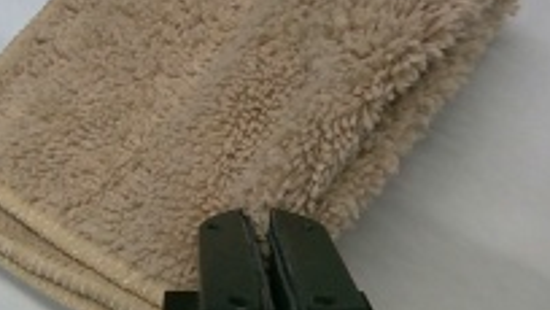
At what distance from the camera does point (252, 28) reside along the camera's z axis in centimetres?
15.6

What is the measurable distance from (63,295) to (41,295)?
20 mm

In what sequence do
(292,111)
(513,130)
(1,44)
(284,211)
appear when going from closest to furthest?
(284,211)
(292,111)
(513,130)
(1,44)

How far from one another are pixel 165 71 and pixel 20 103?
0.044 metres

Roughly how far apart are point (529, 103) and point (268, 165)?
7.5 centimetres

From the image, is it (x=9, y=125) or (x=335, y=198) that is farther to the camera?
(x=9, y=125)

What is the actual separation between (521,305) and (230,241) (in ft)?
0.238

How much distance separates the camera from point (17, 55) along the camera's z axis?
174 mm

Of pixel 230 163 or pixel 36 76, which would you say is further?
pixel 36 76

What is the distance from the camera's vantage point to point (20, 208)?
0.449ft

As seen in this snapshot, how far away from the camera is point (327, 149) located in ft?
0.377

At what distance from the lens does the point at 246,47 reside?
151 mm

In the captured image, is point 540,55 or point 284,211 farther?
point 540,55

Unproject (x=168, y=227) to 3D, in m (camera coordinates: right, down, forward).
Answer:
(-0.022, 0.015, 0.118)

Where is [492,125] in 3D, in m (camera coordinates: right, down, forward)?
(0.053, -0.007, 0.153)

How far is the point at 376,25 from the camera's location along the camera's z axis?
132 millimetres

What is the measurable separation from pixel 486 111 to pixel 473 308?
0.052 metres

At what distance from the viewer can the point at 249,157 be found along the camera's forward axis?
0.124 meters

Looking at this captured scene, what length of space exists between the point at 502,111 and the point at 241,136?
69mm

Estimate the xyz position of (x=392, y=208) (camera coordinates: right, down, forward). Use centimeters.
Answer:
(2.8, 1.3, 14.6)

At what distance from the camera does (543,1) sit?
170 millimetres

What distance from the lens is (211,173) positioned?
4.92 inches

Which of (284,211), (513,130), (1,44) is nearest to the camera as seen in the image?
(284,211)
